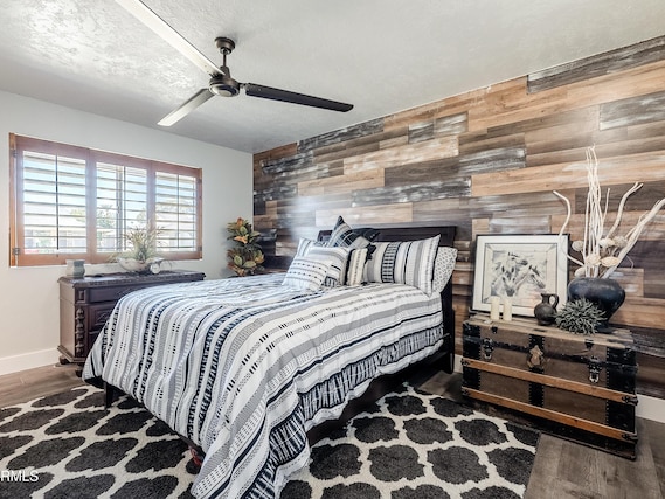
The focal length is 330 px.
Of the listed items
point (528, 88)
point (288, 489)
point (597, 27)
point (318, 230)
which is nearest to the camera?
point (288, 489)

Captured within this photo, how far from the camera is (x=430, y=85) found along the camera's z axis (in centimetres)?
300

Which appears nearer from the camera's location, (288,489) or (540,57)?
(288,489)

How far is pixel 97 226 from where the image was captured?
360 centimetres

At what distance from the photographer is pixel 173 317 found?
1.87 metres

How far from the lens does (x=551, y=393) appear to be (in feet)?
6.86

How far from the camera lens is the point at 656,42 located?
2.31 m

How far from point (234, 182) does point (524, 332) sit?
4145mm

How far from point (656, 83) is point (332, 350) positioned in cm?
284

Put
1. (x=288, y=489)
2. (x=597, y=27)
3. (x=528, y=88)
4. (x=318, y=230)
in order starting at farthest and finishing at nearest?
1. (x=318, y=230)
2. (x=528, y=88)
3. (x=597, y=27)
4. (x=288, y=489)

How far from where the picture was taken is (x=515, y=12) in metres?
2.03

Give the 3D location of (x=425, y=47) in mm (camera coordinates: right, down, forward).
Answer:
(667, -1447, 2398)

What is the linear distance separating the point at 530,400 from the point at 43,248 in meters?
4.39

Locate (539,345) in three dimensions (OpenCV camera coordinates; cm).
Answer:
(131, 61, 214)

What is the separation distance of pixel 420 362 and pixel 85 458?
7.37ft

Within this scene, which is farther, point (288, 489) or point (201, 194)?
point (201, 194)

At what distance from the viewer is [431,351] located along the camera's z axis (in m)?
2.79

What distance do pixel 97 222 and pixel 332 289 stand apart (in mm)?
2797

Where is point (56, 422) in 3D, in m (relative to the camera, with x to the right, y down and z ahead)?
(-1.81, 1.14, 2.17)

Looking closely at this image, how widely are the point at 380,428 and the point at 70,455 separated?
1776mm

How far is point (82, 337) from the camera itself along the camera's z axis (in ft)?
9.78

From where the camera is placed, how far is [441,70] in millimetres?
2729

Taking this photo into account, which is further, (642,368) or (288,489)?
(642,368)
